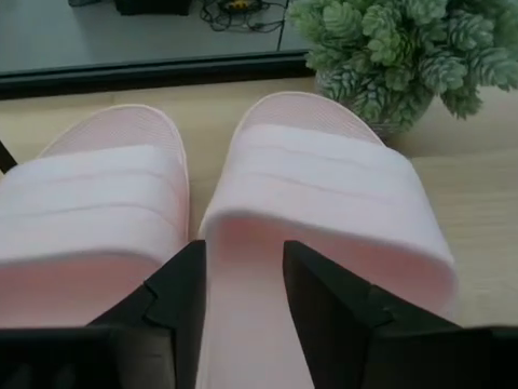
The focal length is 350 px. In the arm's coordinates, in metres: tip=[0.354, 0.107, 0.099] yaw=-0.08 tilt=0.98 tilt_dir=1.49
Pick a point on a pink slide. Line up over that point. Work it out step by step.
Pink slide: at (76, 228)
Going straight down, the gripper lands at: (233, 344)
Offset right in the image ~ -0.063 m
Offset up in the image ~ 0.018 m
Image right, in the arm's axes = (cos(yaw), sin(yaw)) = (cos(-0.08), sin(-0.08)) = (0.997, -0.080)
Image up, in the arm's axes = (-sin(yaw), cos(yaw)) = (0.080, 0.997)
Move = offset right * image right + offset up * image up = -0.063 * (0.997, -0.080) + 0.018 * (0.080, 0.997) = (-0.061, 0.023) m
New position = tip + move = (0.354, 0.107) + (-0.061, 0.023) = (0.293, 0.130) m
Length of the move = sqrt((-0.061)**2 + 0.023**2) = 0.065 m
Already lined up (within 0.02 m)? 0.065 >= 0.02, so no
